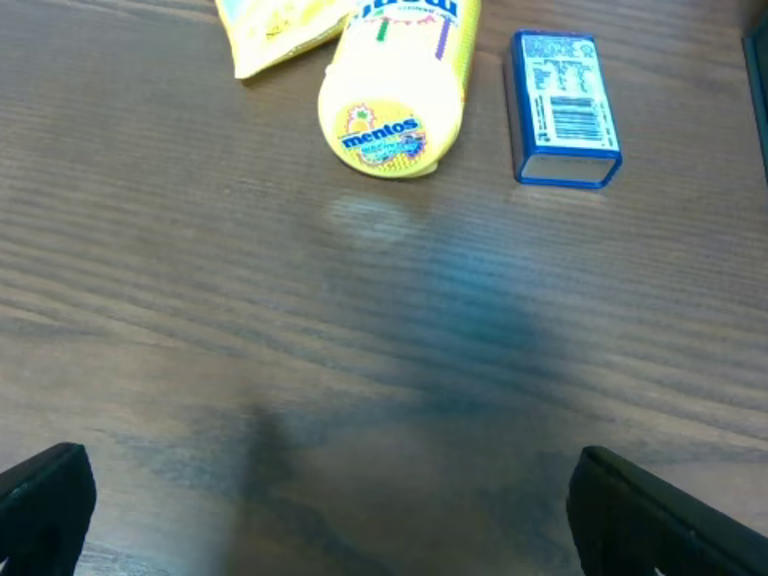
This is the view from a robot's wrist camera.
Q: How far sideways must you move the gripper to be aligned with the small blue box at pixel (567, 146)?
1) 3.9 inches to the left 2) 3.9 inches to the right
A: 2
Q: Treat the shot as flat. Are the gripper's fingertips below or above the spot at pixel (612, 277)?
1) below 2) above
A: 1
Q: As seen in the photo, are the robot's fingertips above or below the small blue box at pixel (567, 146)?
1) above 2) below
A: 2
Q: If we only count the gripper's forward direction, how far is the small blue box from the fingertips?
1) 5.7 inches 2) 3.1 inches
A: 1
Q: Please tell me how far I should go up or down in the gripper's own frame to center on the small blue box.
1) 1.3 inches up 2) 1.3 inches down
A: 1
